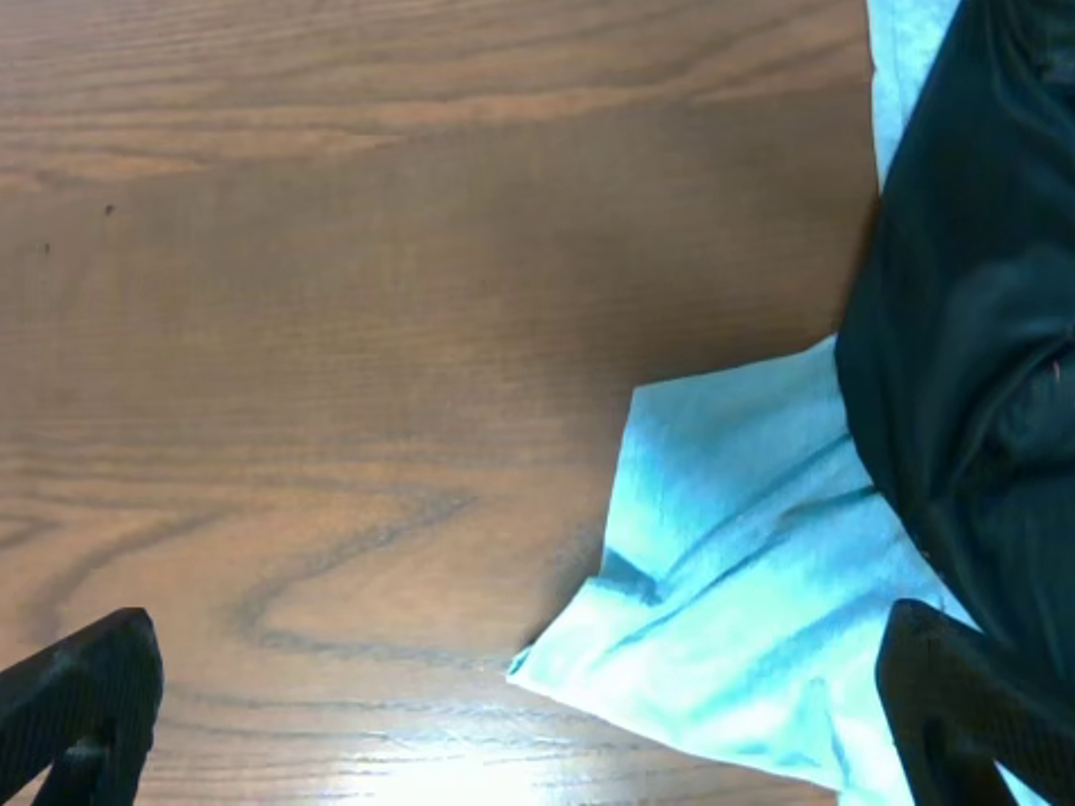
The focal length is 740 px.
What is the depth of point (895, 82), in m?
0.323
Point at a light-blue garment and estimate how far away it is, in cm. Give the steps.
Location: (746, 556)
Endpoints: (702, 755), (842, 408)
Apparent span = √((842 - 702)² + (755 - 408)²) = 374 px
Actual span ≈ 14.1 cm
Distance from the camera = focal length × actual span / apparent span = 740 × 14.1 / 374 = 27.9 cm
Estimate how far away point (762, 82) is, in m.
0.338
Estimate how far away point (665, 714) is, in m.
0.271
